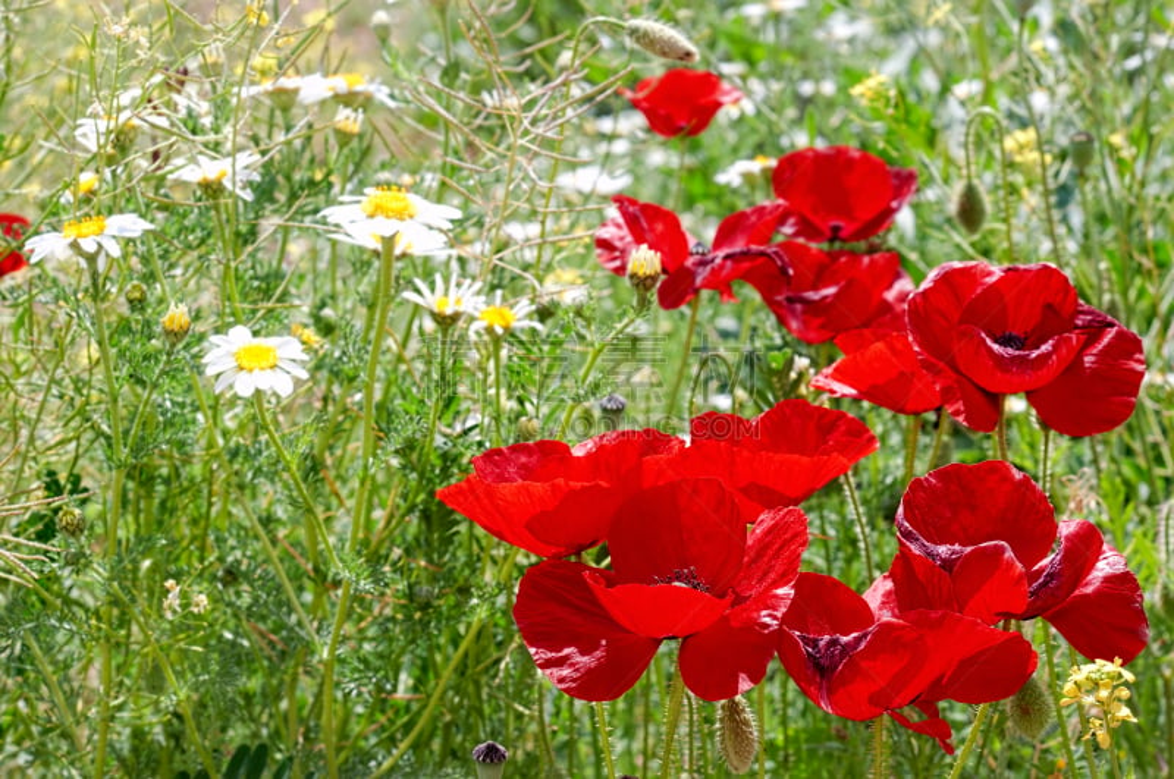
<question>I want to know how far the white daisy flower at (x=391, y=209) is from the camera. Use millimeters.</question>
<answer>638</answer>
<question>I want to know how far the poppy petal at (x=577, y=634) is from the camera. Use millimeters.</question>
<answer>526</answer>
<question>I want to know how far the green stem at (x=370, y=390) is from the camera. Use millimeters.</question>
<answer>627</answer>
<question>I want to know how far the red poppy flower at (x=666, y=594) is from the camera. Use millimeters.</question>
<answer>496</answer>
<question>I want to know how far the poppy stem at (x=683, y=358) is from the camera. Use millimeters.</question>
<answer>717</answer>
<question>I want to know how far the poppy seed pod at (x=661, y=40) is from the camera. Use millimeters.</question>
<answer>670</answer>
